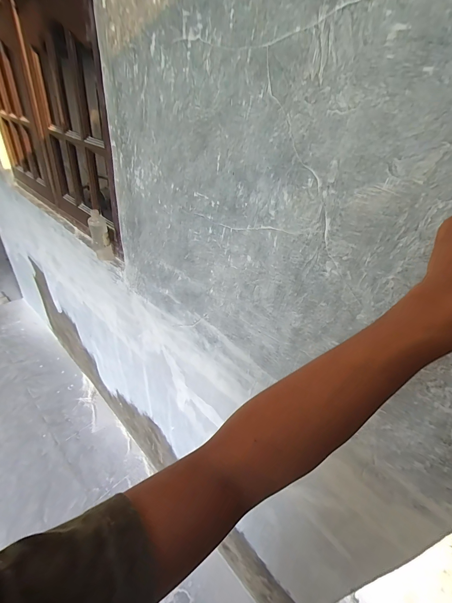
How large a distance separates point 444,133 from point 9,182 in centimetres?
177.0

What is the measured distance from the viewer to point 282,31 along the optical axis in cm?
31.9

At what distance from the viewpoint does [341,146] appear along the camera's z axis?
1.046 ft

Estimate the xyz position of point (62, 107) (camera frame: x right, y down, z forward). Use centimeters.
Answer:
(-49.1, -58.5, 83.7)

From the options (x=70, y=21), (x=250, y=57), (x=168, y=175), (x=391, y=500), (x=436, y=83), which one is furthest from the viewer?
(x=70, y=21)

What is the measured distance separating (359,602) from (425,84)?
1.729 m

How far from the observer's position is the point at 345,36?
281 mm

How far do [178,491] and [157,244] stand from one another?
0.537 metres

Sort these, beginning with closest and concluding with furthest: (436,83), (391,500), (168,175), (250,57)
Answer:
(436,83), (250,57), (391,500), (168,175)

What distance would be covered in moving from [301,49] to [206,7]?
6.45 inches

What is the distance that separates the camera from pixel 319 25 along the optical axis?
0.292 m

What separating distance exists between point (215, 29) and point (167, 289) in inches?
19.39

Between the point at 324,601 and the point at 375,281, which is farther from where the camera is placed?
the point at 324,601

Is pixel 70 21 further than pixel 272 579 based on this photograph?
No

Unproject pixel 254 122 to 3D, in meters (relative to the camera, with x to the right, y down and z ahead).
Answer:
(0.039, -0.246, 0.382)

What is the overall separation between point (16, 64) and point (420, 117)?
124.1cm

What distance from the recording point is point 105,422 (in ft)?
5.326

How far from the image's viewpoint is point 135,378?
1.179m

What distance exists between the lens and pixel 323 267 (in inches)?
15.26

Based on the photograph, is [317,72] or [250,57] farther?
[250,57]

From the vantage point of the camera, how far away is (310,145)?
0.343 meters

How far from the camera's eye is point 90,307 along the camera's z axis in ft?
4.038

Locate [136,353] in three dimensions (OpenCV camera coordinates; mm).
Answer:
(-328, 191, 1019)
